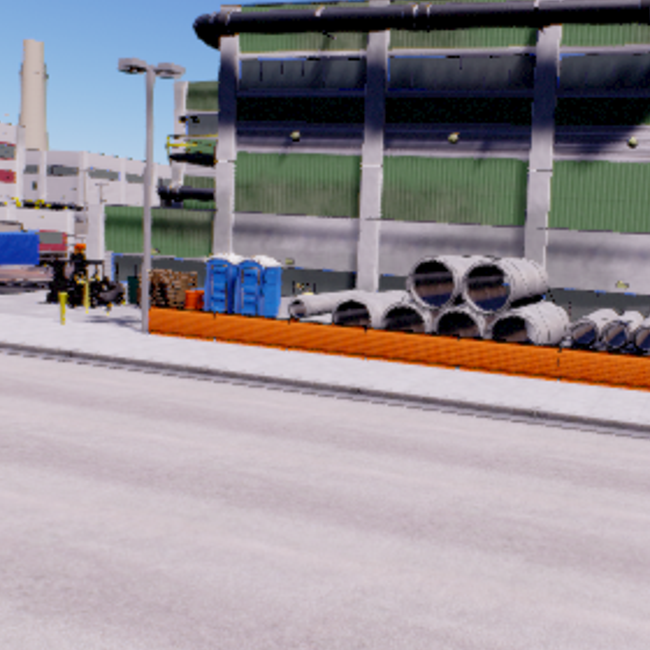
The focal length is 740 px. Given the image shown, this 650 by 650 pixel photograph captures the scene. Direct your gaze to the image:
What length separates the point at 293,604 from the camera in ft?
30.4

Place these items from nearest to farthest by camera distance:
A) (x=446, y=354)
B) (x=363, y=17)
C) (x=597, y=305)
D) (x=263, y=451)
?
1. (x=263, y=451)
2. (x=446, y=354)
3. (x=597, y=305)
4. (x=363, y=17)

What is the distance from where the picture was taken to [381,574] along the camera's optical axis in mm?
9989

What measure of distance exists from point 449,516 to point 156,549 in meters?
4.35

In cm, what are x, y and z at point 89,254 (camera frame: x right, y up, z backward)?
(-1204, 390, -4308)

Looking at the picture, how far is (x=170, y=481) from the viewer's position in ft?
45.3

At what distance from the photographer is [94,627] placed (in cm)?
894

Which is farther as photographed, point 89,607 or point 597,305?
point 597,305

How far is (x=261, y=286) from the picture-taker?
35934 mm

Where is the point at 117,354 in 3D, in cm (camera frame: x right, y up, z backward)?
(-617, -84, -2510)

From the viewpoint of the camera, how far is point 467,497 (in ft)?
42.0

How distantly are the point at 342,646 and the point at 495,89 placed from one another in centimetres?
2805

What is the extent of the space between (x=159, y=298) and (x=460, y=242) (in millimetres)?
15167

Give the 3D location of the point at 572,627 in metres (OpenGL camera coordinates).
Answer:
(2.92, -3.56, -8.44)

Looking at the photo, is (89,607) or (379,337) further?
(379,337)

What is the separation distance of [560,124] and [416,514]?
23.3 meters

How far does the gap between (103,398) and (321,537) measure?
10506mm

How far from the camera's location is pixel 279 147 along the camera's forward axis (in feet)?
122

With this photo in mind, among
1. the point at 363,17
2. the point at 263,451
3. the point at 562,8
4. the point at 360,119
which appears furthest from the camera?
the point at 360,119

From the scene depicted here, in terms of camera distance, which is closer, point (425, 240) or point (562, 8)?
point (562, 8)

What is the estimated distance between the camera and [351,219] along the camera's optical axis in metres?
35.5

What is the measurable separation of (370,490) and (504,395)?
26.3 ft

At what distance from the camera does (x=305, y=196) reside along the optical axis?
3664cm
